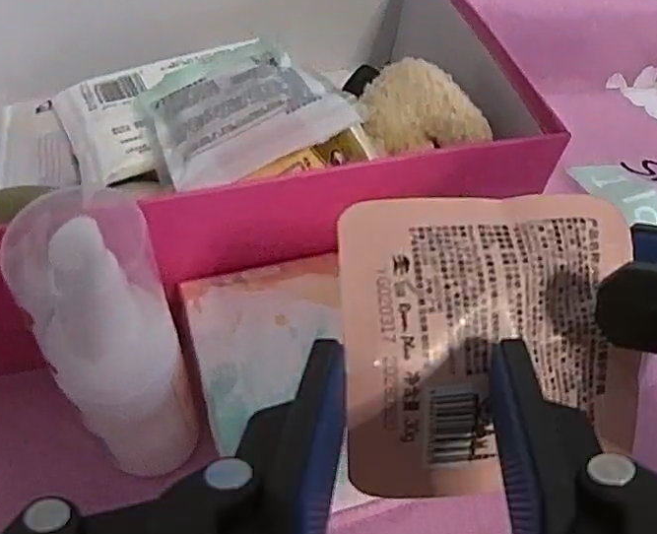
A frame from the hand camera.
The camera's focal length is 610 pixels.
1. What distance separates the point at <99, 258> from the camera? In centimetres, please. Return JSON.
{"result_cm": 15.4}
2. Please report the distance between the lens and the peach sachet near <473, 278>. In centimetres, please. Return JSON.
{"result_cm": 12.4}
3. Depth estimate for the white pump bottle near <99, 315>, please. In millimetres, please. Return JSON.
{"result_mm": 159}
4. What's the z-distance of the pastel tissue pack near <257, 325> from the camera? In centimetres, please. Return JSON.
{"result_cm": 20.4}
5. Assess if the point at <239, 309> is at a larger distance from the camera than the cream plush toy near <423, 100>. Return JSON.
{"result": false}
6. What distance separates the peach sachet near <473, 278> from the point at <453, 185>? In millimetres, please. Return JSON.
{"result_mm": 109}
